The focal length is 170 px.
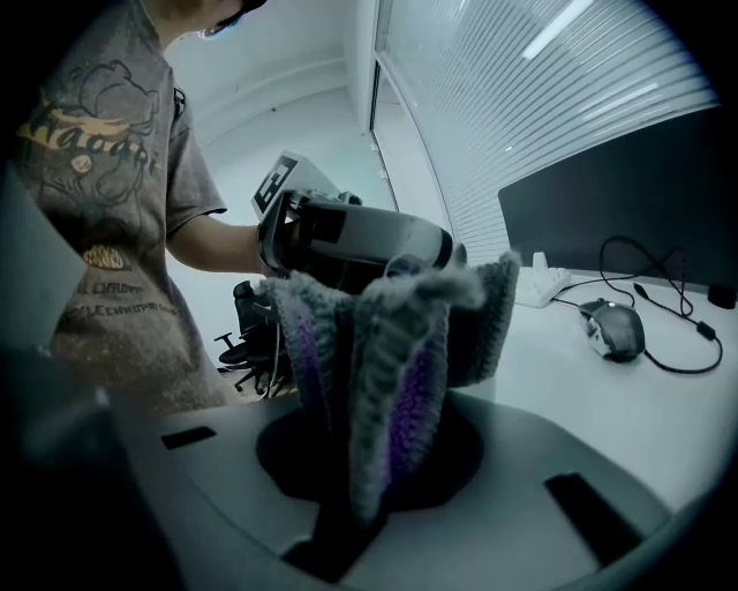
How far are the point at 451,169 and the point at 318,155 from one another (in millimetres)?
1721

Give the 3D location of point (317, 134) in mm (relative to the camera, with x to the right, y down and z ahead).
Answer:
(-645, -1885, 1589)

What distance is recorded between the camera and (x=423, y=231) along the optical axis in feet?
0.240

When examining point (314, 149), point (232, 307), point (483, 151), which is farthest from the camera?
point (232, 307)

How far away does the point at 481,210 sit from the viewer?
569 millimetres

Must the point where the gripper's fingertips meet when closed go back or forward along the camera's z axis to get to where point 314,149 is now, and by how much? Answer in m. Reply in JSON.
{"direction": "forward", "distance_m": 1.517}

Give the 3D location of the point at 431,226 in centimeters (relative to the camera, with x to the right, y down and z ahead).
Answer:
(2.6, -3.0, 7.2)

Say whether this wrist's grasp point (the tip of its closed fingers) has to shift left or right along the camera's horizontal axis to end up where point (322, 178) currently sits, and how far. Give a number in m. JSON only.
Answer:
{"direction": "left", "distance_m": 0.036}

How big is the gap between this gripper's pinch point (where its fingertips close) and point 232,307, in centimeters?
251.7

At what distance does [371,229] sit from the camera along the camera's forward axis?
0.082m

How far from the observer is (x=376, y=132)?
58.36 inches

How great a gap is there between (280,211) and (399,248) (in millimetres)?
93

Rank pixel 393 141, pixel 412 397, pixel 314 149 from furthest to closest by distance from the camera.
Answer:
pixel 314 149 > pixel 393 141 > pixel 412 397

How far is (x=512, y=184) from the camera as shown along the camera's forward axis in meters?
0.353

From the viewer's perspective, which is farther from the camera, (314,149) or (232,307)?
(232,307)

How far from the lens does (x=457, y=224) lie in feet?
2.462

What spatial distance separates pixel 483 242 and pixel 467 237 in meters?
0.104

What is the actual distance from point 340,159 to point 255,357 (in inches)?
88.80

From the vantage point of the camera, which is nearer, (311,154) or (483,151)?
(483,151)

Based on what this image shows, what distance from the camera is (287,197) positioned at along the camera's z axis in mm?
111

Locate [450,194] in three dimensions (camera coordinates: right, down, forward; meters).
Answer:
(0.366, -0.466, 0.716)

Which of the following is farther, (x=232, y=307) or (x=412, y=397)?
(x=232, y=307)

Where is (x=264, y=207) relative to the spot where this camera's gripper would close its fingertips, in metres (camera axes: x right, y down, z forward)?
(-0.082, -0.124, 0.016)

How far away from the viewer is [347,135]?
5.112ft

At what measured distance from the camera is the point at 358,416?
0.059 meters

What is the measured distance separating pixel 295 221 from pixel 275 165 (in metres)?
0.076

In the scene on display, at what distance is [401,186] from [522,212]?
1.507 meters
